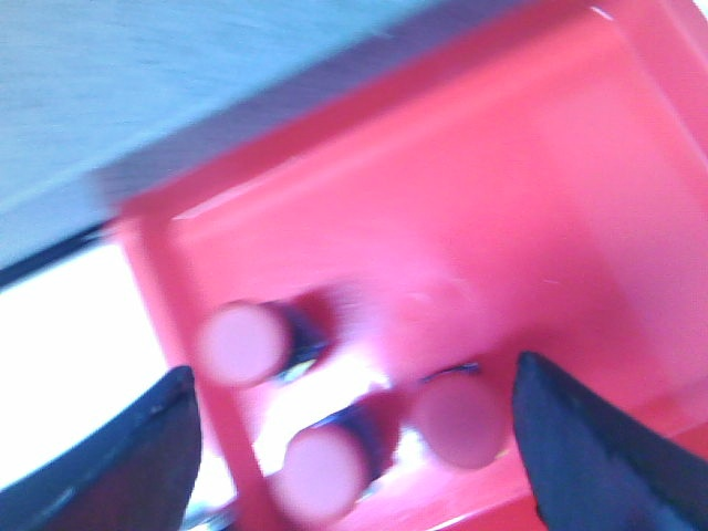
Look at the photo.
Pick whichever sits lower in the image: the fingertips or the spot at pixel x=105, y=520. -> The spot at pixel x=105, y=520
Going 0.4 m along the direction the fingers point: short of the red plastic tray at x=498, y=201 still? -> No
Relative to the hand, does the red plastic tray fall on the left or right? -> Right
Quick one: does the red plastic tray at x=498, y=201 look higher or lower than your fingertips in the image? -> Higher
